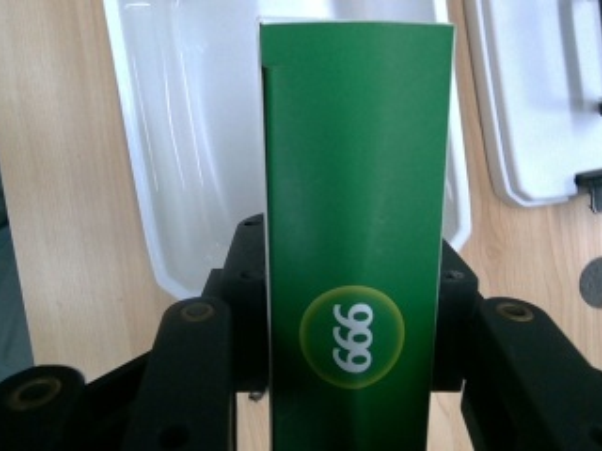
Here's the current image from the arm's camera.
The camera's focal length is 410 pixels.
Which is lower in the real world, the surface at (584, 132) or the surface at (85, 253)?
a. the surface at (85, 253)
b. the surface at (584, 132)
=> a
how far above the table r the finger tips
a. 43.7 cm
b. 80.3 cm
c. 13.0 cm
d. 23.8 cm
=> d
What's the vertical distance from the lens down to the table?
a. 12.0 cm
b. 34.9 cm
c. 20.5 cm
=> b
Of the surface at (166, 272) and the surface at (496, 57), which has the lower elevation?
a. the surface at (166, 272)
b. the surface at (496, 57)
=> b
